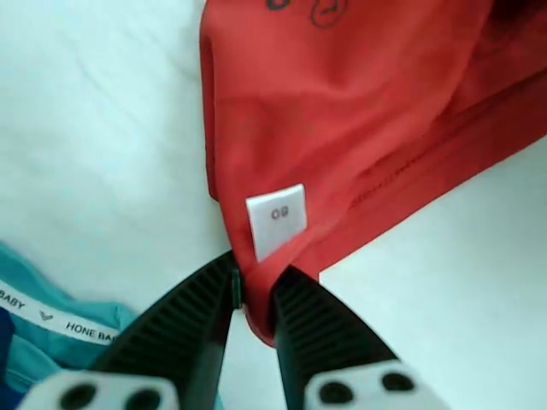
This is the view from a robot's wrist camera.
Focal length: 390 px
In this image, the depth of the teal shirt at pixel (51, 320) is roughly 0.17m.
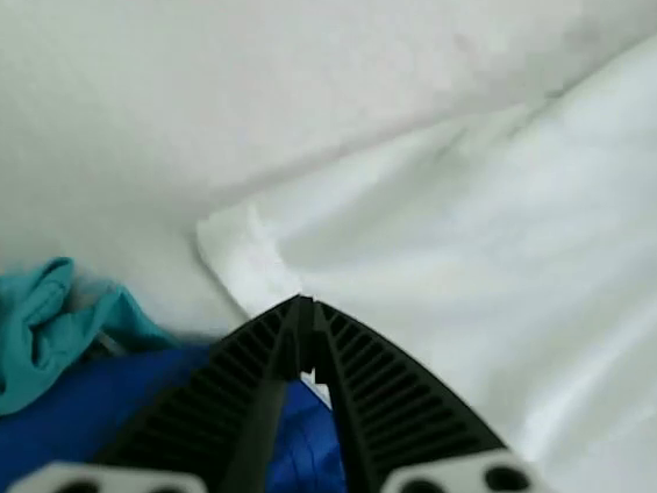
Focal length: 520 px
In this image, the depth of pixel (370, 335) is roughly 0.11m.
